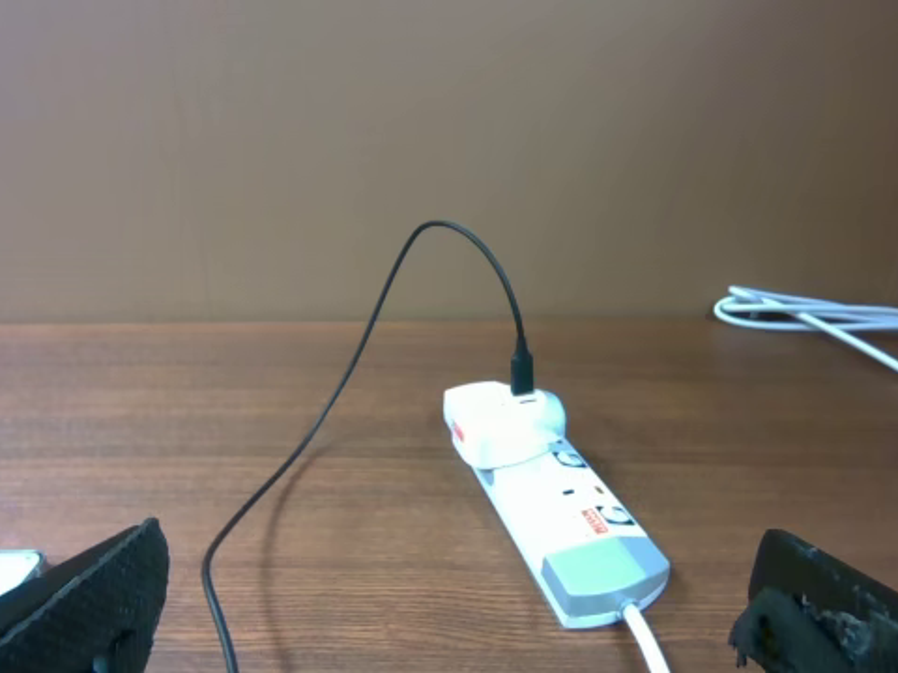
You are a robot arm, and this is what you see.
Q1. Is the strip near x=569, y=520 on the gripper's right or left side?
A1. Right!

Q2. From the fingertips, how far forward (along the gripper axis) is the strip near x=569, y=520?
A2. The strip near x=569, y=520: 18.5 centimeters.

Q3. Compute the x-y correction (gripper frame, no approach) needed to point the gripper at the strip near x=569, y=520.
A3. It's 5.8 centimeters to the right and 15.6 centimeters down in the gripper's frame.

